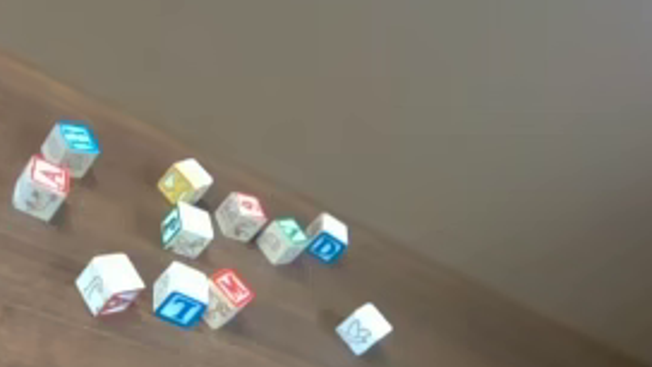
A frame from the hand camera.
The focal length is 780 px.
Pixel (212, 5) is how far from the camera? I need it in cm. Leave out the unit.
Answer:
66.6
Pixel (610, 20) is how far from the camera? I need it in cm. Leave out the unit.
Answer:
76.1
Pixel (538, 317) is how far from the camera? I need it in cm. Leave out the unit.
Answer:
100.7
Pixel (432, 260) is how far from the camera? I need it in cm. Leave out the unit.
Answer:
92.2
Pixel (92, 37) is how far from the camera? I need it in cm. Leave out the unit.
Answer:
66.1
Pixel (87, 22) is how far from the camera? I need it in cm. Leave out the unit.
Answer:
65.0
